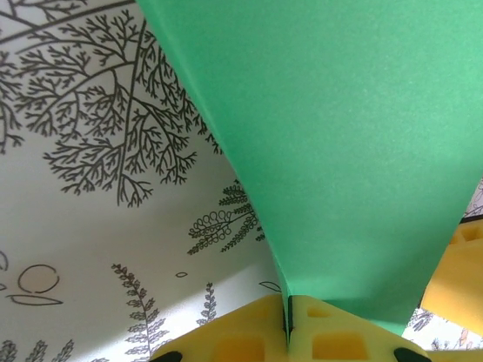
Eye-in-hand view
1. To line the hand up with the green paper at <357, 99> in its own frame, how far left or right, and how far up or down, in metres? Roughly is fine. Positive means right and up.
[0.02, 0.05]
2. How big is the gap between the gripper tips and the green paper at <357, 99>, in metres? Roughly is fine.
0.06
